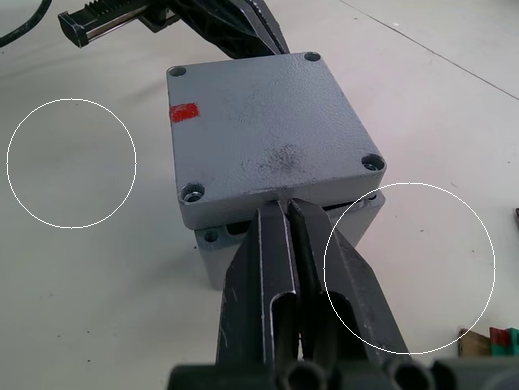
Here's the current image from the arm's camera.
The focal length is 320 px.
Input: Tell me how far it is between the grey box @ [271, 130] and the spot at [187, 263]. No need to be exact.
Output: 0.07 meters.
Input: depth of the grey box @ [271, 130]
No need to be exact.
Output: 0.11 meters.
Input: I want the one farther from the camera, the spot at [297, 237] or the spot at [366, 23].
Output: The spot at [366, 23].
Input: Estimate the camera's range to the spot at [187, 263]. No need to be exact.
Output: 0.14 meters.
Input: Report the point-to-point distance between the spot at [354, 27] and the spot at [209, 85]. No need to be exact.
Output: 0.21 meters.
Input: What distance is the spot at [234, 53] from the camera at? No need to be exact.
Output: 0.16 meters.
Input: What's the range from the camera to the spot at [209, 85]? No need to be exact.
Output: 0.13 meters.
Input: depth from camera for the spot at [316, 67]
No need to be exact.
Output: 0.14 meters.
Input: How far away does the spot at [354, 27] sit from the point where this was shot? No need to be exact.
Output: 0.28 meters.
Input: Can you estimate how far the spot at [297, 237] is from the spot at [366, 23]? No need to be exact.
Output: 0.27 meters.
